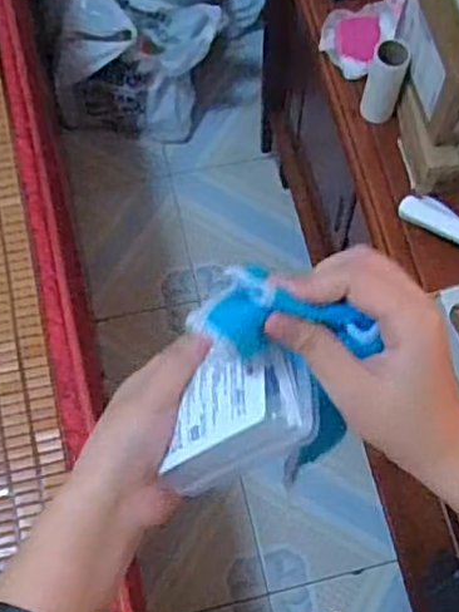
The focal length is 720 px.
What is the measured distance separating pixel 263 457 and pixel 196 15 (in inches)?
35.80

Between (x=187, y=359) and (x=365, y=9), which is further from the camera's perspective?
(x=365, y=9)

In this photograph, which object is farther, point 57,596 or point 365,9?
point 365,9

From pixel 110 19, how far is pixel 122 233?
41.8 cm

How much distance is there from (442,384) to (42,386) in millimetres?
661

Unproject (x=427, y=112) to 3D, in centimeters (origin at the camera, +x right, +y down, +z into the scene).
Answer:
(24.0, -23.1, 89.7)

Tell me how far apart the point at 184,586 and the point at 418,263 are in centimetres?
76.6

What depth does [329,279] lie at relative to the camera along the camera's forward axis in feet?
1.078

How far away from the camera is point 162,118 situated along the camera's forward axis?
166.9 centimetres

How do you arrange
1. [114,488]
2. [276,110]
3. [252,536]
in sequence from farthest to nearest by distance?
[276,110]
[252,536]
[114,488]

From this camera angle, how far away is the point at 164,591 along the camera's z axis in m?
1.307

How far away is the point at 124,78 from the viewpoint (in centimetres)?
157.9

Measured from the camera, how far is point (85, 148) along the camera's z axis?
170.3 centimetres

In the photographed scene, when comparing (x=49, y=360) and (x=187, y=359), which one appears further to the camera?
(x=49, y=360)

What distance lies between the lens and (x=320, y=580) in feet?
4.105

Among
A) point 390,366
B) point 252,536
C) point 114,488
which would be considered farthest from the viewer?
point 252,536

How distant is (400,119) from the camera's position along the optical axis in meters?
0.968

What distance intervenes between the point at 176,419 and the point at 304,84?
1.044 meters

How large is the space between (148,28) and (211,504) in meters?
0.984

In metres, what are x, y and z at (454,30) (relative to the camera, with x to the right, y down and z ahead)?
(0.243, -0.292, 0.805)

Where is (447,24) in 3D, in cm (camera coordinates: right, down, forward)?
(23.8, -30.2, 81.7)

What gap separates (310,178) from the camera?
1.405 meters

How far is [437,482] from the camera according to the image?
0.338m
